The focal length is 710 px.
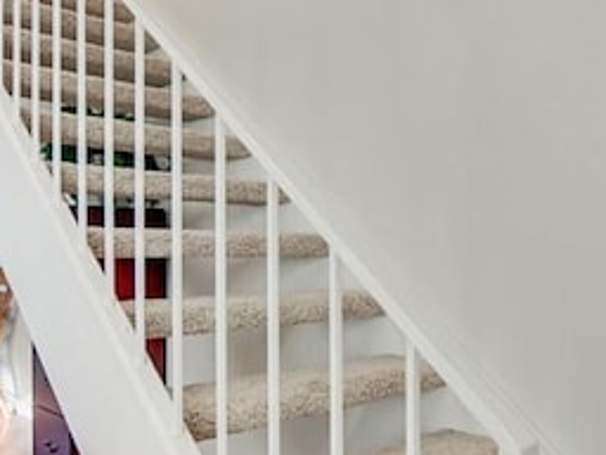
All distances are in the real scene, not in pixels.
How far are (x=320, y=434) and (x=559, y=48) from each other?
1436mm

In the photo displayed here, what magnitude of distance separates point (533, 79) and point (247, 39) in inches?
52.2

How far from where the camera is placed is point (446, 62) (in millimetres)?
1986

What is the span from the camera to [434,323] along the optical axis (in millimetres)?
2005

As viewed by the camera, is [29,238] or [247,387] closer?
[247,387]

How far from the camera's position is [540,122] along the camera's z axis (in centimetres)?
174

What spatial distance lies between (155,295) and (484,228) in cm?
147

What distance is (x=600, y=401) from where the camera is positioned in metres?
1.60

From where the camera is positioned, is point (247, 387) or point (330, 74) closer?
point (247, 387)

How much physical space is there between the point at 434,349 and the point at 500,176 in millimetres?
954

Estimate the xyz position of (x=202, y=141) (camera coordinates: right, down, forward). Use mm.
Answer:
(-333, -303, 2658)

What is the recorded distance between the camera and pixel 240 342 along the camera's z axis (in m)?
2.63

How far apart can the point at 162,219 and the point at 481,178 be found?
4.85ft

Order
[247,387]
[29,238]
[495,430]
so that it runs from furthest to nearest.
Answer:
[29,238], [247,387], [495,430]

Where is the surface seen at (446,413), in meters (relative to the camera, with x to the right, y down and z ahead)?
(0.42, 0.55, 2.00)

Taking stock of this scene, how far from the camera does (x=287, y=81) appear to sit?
259cm

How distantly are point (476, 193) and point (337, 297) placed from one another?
853mm

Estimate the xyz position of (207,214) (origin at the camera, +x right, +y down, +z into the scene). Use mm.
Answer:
(-319, -42, 2656)

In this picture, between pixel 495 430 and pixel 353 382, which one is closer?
pixel 495 430

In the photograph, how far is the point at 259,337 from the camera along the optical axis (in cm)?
256

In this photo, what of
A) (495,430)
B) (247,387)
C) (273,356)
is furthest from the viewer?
(247,387)

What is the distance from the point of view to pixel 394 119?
7.07 ft

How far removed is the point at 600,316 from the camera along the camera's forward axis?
1599 millimetres
